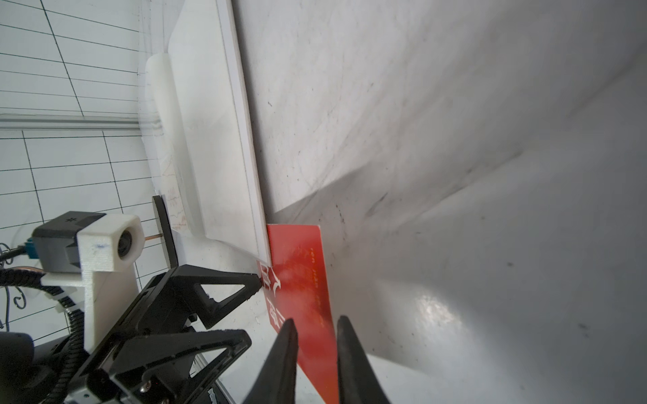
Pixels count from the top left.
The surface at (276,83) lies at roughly 14.4 centimetres from the camera.
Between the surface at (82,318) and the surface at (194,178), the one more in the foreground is the surface at (82,318).
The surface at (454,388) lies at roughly 9.3 centimetres from the camera.
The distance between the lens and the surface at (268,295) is 20.8 centimetres.
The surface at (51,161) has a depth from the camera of 65.8 centimetres.
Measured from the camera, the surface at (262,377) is 6.5 centimetres away.
